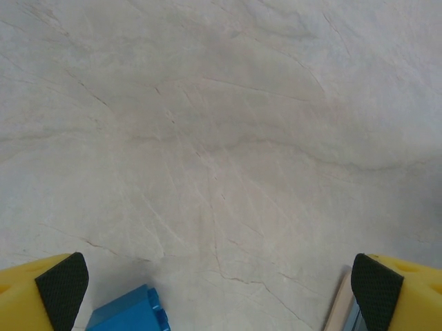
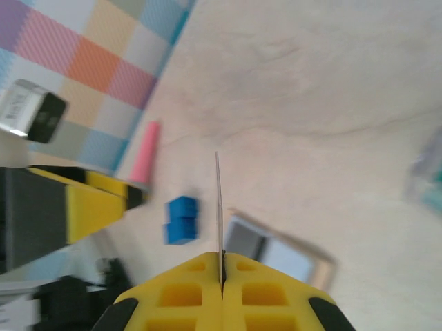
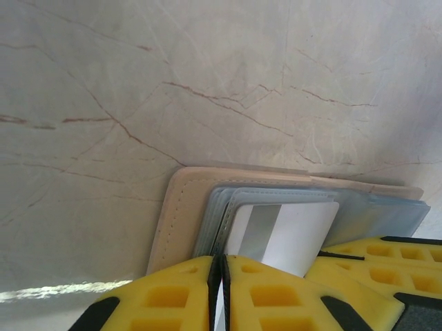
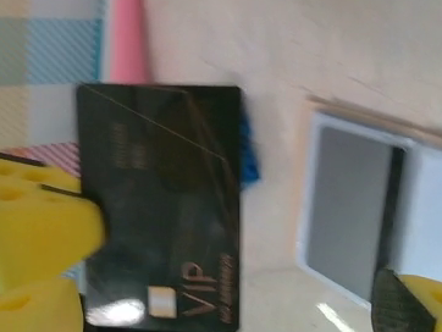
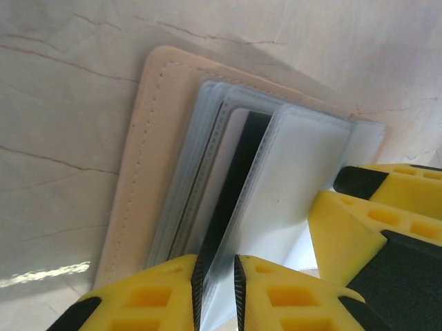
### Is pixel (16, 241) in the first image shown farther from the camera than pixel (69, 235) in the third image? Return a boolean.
True

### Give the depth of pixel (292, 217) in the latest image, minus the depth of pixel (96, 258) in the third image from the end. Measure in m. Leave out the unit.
0.042

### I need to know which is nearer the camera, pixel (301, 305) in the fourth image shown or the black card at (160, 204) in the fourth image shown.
black card at (160, 204) in the fourth image shown

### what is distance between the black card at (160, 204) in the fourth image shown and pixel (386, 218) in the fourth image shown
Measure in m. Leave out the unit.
0.133

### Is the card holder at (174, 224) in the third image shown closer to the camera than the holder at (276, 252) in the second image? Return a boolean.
True

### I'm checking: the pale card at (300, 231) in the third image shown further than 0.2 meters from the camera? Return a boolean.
False

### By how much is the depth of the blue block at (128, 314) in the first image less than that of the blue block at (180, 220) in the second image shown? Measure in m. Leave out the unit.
0.244

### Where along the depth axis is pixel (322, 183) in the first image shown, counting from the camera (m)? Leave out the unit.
0.244

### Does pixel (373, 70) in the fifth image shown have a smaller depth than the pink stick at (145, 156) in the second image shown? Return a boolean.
True

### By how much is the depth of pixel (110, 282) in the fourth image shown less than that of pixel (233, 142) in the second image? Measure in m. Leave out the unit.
0.245

